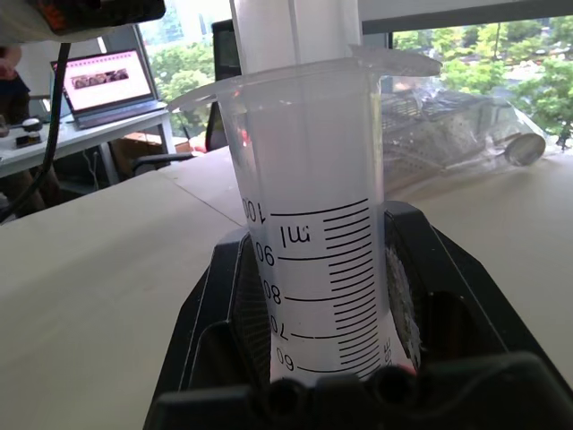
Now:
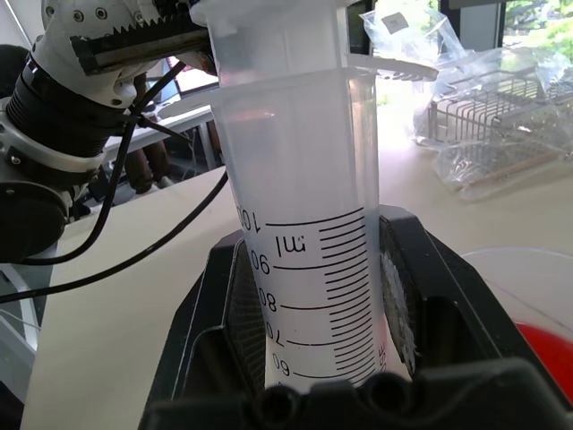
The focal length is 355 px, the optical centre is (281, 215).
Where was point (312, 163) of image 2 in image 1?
moved
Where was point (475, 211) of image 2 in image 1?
hidden
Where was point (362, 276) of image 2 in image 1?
moved
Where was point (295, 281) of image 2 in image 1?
moved
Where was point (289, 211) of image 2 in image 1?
moved
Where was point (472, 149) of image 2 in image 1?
hidden
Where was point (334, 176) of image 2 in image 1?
moved
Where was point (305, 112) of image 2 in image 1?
moved
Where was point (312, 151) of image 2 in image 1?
moved
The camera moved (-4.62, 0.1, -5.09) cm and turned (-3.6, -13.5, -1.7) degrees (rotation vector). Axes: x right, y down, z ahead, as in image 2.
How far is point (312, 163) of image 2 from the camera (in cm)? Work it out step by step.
Match in image 1: it moved, so can't triangulate
Estimated depth ~ 7.0 cm
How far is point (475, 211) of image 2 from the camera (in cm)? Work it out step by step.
Match in image 1: hidden, so can't triangulate
Estimated depth ~ 37.4 cm
